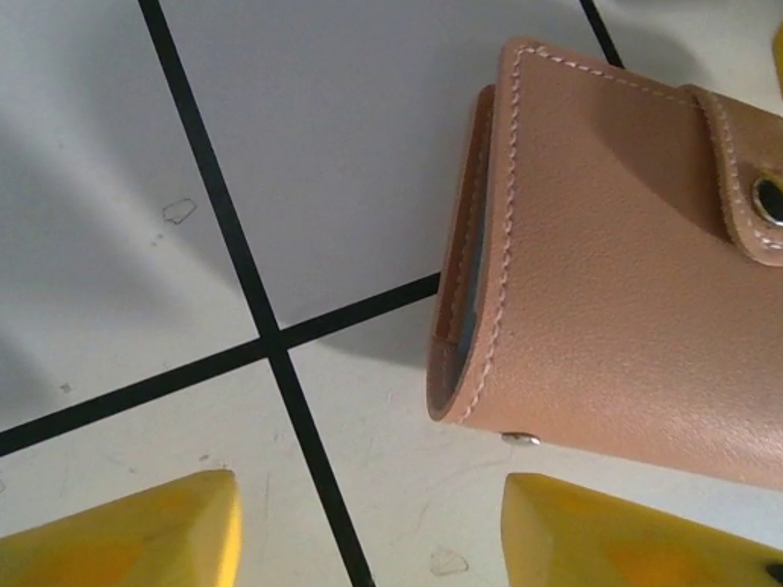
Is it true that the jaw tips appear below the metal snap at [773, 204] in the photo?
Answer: Yes.
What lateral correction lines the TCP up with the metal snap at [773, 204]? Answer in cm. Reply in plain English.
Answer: About 7.5 centimetres right, I think.
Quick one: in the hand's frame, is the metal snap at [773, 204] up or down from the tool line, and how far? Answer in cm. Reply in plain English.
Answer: Estimate: 3.6 centimetres up.
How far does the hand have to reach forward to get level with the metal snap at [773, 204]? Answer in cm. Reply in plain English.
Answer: 3.7 centimetres from the fingertips.
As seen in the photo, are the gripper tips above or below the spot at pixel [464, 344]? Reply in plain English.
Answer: The gripper tips appear below the spot at pixel [464, 344] in the photo.
